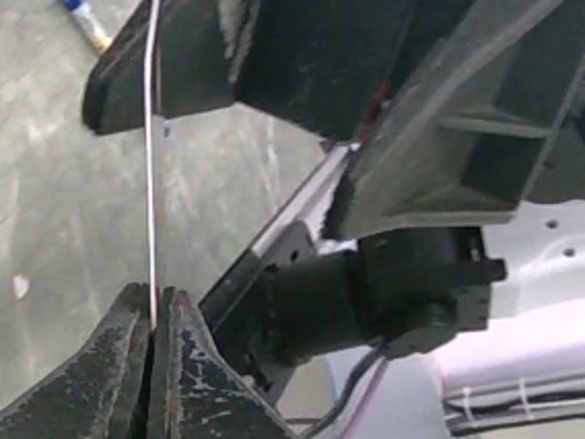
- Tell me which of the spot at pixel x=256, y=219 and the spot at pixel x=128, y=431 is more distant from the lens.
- The more distant is the spot at pixel x=256, y=219.
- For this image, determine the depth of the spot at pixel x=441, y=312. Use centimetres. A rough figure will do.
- Its depth is about 46 cm.
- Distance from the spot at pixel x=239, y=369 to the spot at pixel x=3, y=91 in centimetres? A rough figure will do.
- About 21 cm.
